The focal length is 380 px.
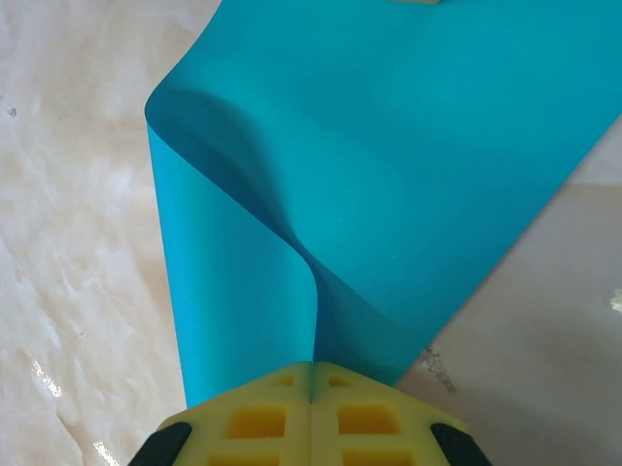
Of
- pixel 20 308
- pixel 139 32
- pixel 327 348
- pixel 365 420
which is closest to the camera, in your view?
pixel 365 420

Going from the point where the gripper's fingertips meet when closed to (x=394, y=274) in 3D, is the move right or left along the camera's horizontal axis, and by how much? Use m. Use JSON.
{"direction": "right", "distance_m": 0.018}

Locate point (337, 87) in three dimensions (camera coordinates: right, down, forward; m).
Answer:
(0.006, -0.035, 0.089)

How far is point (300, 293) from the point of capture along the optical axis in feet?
0.318

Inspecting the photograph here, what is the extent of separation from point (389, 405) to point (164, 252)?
0.268 ft

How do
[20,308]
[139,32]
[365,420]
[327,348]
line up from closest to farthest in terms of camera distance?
[365,420] < [327,348] < [139,32] < [20,308]

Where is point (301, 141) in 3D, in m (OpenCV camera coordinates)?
(-0.002, -0.024, 0.094)

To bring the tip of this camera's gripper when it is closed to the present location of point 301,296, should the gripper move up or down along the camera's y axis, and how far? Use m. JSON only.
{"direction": "up", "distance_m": 0.020}

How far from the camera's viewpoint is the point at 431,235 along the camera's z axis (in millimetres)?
82

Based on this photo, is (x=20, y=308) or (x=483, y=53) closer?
(x=483, y=53)

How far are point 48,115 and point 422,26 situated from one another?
137 mm

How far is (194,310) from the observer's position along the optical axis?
0.370 feet

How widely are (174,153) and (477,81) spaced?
8.3 cm

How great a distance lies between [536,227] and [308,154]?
5.2cm

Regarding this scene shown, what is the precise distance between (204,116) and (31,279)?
10.7 centimetres

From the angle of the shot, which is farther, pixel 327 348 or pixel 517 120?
pixel 327 348

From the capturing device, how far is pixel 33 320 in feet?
0.502

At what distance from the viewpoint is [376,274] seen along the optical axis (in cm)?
8.8

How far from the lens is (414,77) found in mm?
81

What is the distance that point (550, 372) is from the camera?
0.075m

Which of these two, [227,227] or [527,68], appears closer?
[527,68]

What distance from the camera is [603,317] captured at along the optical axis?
0.232ft

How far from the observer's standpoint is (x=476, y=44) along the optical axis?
7.6 centimetres

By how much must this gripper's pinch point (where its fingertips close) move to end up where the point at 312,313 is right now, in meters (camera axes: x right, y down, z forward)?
(0.000, -0.016, 0.003)

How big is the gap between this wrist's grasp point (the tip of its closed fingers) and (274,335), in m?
0.016

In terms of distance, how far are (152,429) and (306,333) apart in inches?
2.81

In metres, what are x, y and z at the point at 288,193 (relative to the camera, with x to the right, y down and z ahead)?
(-0.006, -0.011, 0.096)
